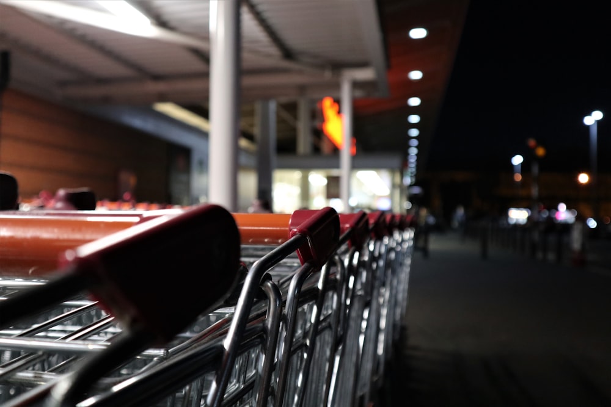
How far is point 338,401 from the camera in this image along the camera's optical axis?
7.07 feet

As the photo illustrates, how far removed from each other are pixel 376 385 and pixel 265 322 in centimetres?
251

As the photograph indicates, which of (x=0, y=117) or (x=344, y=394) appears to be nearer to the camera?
(x=344, y=394)

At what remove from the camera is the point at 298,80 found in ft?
44.1

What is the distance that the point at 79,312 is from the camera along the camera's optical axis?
1116mm

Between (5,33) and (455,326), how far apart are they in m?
10.7

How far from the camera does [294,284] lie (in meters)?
1.06

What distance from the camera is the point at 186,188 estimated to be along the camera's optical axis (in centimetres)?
2595

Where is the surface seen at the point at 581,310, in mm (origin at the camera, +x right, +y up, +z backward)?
(3129, -1213, -6469)

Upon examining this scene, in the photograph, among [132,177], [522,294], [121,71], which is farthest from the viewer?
[132,177]

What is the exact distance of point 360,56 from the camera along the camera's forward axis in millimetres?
11906

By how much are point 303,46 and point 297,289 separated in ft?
34.7

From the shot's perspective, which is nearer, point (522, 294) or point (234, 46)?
point (234, 46)

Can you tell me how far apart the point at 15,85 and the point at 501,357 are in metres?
14.2

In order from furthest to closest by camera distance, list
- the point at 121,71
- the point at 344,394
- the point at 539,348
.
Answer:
the point at 121,71 → the point at 539,348 → the point at 344,394

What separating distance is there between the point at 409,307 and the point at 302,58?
7.12m

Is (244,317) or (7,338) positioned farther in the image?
(7,338)

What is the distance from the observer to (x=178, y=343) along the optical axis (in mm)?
1351

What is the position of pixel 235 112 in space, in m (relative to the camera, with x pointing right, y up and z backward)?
(-0.76, 0.99, -6.22)

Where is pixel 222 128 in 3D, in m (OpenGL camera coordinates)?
(-0.89, 0.81, -6.12)

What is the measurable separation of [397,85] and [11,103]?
10.8 meters

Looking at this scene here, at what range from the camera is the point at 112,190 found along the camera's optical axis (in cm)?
1964

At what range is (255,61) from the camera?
12266 millimetres
